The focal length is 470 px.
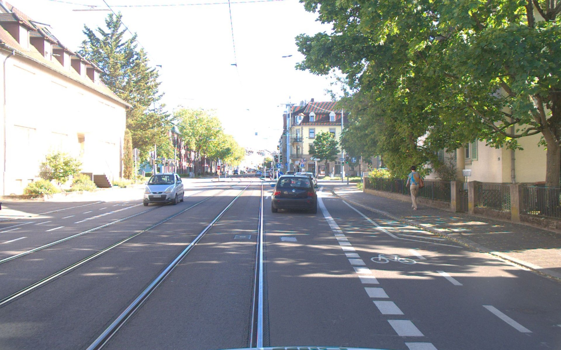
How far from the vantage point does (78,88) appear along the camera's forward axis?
34072 millimetres

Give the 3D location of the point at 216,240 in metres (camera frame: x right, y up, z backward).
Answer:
(-1.53, -1.46, -10.47)

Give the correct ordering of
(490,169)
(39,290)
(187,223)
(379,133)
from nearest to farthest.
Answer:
(39,290) → (187,223) → (490,169) → (379,133)

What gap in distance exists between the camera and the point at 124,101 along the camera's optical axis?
50.6 meters

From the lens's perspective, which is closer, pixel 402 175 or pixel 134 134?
pixel 402 175

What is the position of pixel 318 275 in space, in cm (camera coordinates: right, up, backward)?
(49, -147, -702)

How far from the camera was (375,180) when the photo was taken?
30460 millimetres

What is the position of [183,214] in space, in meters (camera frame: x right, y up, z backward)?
(-3.72, -1.49, -17.29)

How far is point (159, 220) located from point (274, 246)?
6.56m

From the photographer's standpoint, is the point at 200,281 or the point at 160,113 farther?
the point at 160,113

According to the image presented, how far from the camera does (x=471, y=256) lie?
9.02m

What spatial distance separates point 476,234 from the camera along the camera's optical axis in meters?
11.6

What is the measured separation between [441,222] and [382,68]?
4.86 metres

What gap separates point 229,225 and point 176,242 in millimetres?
3017

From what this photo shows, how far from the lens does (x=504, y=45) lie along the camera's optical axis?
27.8 ft

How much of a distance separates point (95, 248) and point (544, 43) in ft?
31.4

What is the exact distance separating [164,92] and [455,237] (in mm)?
44906

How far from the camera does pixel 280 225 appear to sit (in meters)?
13.5

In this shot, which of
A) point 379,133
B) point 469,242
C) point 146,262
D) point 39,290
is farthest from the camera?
point 379,133

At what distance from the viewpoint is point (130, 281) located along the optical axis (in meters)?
6.71

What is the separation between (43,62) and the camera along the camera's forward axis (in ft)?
96.8

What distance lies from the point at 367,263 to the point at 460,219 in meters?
7.66

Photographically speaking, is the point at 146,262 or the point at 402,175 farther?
the point at 402,175
